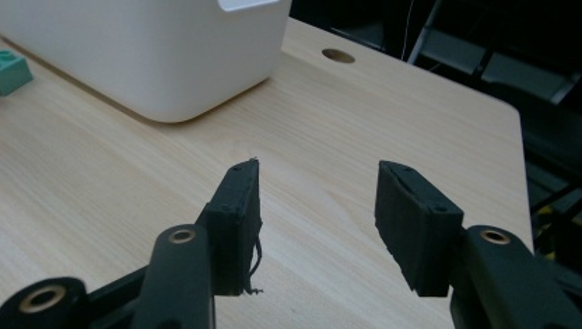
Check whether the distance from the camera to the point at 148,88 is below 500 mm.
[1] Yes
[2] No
[1]

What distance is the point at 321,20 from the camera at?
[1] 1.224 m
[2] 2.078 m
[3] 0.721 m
[2]

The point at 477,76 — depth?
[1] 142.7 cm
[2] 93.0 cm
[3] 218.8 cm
[2]

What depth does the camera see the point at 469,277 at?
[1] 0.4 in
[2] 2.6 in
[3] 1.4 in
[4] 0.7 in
[2]

